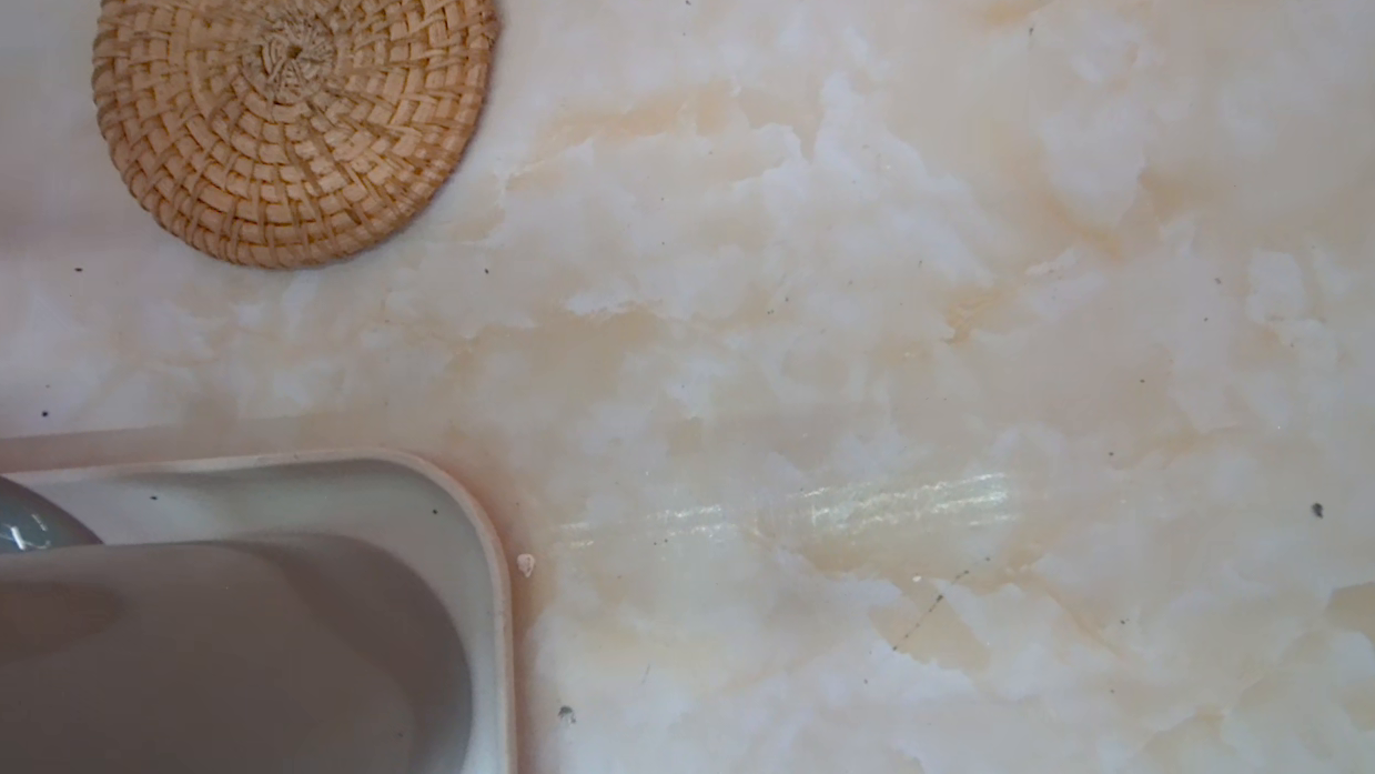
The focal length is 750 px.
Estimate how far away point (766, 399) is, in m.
0.185
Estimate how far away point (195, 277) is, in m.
0.197
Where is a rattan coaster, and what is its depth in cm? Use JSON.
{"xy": [299, 4], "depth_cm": 19.6}
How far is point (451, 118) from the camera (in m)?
0.190
